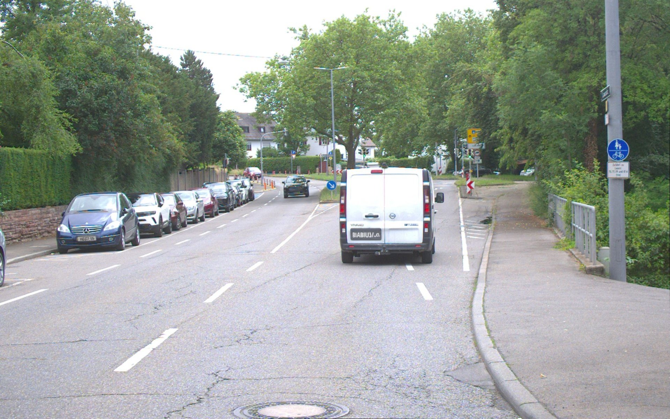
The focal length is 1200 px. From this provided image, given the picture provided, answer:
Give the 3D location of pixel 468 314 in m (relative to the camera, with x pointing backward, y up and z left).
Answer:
(-14.56, -1.32, -1.65)

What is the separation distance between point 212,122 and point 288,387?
2735 inches

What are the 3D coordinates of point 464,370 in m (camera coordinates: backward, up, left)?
(-9.97, -1.37, -1.10)

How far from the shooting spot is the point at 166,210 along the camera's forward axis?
3983 centimetres

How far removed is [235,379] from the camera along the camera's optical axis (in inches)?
364

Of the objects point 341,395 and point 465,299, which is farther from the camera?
point 465,299

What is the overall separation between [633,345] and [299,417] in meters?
4.27

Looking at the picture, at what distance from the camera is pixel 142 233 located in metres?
33.9

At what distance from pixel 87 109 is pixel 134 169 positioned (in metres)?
9.02

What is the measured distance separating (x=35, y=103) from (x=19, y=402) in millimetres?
34434

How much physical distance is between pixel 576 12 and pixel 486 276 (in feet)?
60.7

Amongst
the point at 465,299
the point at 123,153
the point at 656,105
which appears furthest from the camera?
the point at 123,153

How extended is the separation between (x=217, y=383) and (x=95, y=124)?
34.3 m

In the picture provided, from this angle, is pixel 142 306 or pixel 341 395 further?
pixel 142 306

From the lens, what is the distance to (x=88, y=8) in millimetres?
62888

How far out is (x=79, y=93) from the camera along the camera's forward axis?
4249cm

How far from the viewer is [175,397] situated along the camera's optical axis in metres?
8.42

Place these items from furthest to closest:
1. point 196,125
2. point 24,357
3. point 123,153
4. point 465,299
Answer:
1. point 196,125
2. point 123,153
3. point 465,299
4. point 24,357

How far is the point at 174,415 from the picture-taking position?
7680mm

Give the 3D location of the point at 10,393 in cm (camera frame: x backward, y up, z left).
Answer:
(-852, -133, 230)

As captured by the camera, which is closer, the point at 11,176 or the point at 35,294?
the point at 35,294

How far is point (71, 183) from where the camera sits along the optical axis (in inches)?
1619

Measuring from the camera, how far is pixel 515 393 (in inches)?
336
